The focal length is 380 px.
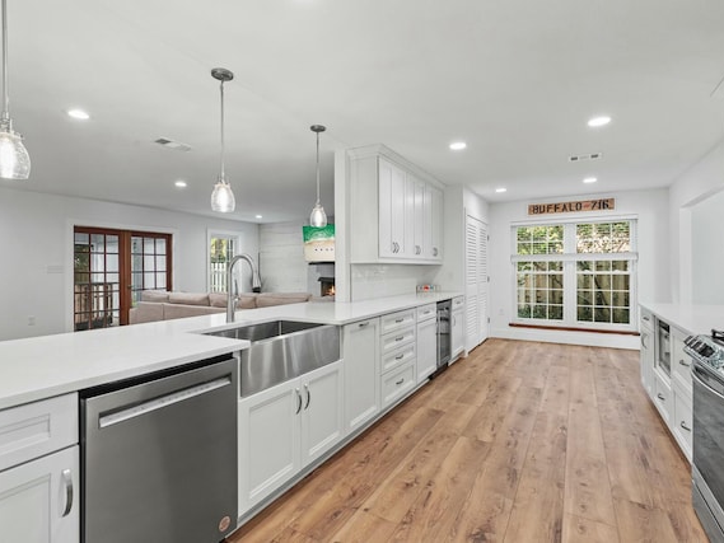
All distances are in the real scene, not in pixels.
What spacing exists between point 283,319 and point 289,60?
1598 millimetres

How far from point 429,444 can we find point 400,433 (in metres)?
0.26

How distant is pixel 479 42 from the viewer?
6.28 feet

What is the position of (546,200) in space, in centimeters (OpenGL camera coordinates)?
(294, 114, -618)

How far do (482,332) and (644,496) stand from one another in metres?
4.09

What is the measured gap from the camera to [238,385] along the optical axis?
1.70m

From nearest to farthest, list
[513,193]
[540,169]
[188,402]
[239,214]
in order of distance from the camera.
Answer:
[188,402], [540,169], [513,193], [239,214]

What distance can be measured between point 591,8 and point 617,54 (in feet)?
1.65

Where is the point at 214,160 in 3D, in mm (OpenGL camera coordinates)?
(-1574, 1178, -4044)

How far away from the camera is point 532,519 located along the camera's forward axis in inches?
74.3

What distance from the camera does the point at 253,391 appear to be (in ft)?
5.90

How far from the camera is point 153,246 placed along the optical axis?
23.9ft

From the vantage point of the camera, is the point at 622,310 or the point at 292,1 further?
the point at 622,310

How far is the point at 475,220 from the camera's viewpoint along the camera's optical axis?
19.0ft

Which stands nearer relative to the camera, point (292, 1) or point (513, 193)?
point (292, 1)

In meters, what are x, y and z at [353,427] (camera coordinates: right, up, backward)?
(-0.06, -1.06, -2.60)

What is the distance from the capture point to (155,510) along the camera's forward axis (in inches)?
52.8

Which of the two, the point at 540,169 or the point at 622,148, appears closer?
the point at 622,148

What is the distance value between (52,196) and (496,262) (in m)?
7.09

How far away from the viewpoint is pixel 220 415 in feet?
5.22

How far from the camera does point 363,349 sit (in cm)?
276

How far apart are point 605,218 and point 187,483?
6.31 metres

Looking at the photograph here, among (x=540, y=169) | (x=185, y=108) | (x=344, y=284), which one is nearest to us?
(x=185, y=108)
